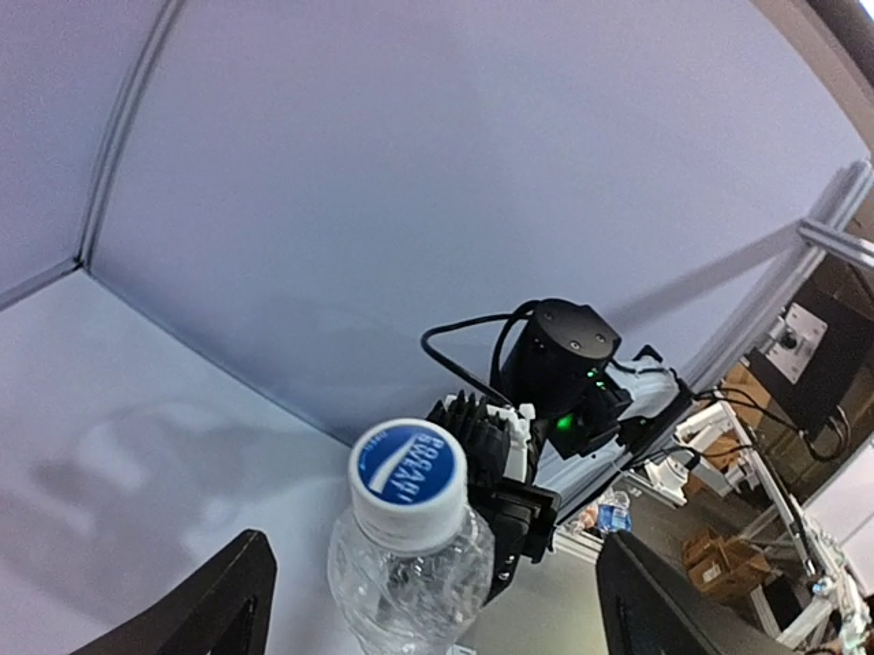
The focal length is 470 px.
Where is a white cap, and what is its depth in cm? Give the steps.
Location: (407, 464)
Endpoints: (351, 486), (466, 486)
Apparent size = 466 - 351 = 115 px
Real size: about 2.8 cm
Distance = focal length * real size / apparent size = 470 * 2.8 / 115 = 11.4 cm
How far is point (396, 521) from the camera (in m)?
0.10
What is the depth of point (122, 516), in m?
0.41
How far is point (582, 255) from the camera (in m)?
0.64
